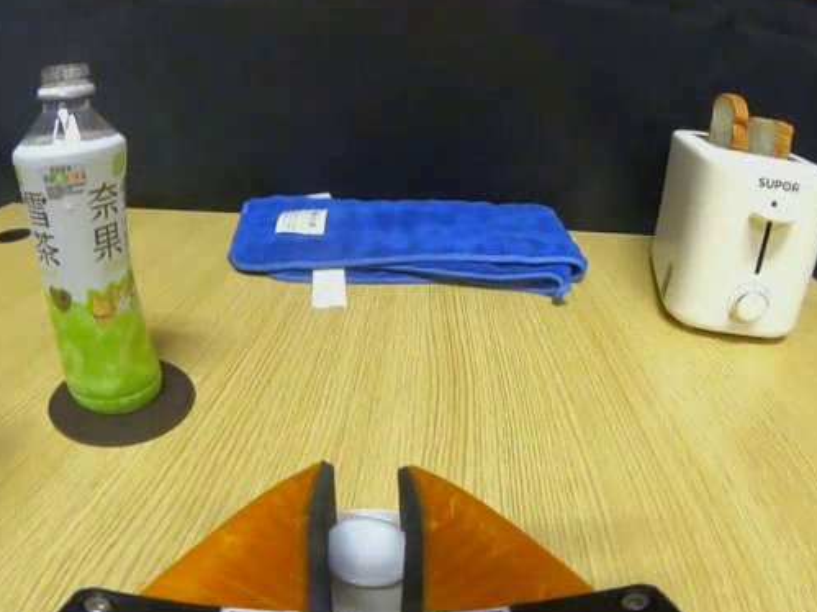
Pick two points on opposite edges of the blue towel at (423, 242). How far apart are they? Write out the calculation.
Physical span ~ 36.6 cm
Edges: (238, 230), (581, 254)
Span in pixels = sqrt((581 - 238)**2 + (254 - 230)**2) = 344 px
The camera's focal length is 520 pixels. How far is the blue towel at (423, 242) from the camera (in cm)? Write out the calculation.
Distance = focal length * physical span / span in pixels = 520 * 36.6 / 344 = 55.3 cm
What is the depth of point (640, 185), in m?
0.57
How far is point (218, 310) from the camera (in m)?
0.42
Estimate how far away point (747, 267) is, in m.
0.33
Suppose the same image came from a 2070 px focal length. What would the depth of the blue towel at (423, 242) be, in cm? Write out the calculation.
Distance = focal length * physical span / span in pixels = 2070 * 36.6 / 344 = 220.2 cm
